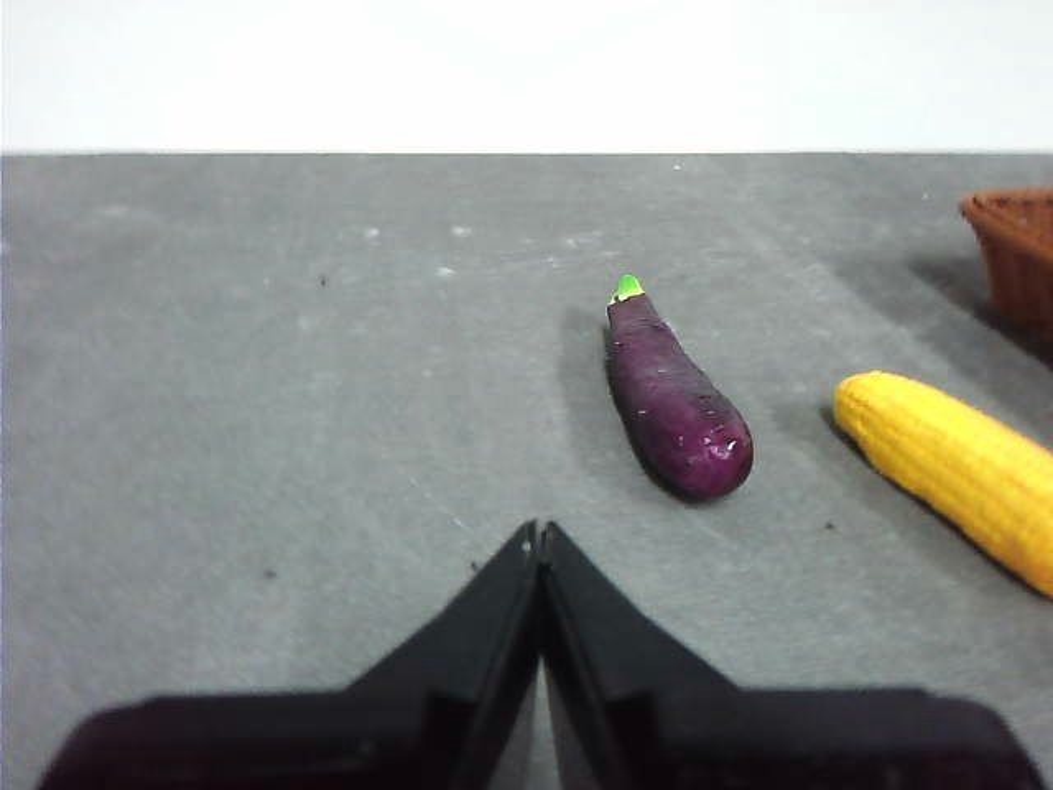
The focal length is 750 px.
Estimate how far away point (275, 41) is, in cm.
60.5
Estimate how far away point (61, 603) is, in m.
0.248
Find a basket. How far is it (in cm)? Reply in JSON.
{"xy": [1011, 221], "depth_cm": 43.8}
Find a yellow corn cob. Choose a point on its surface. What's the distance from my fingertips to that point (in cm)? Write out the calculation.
Where the fingertips would meet: pixel (538, 546), depth ~ 13.3 cm
Yellow corn cob: pixel (981, 473), depth ~ 29.1 cm
Ahead = object depth - fingertip depth = 29.1 - 13.3 = 15.8 cm
Right of the fingertips ~ 17.1 cm
Down from the fingertips ~ 0.3 cm
Straight-line distance = sqrt(ahead**2 + right**2 + down**2) = sqrt(15.8**2 + 17.1**2 + 0.3**2) = 23.3 cm
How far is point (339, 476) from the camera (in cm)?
30.8
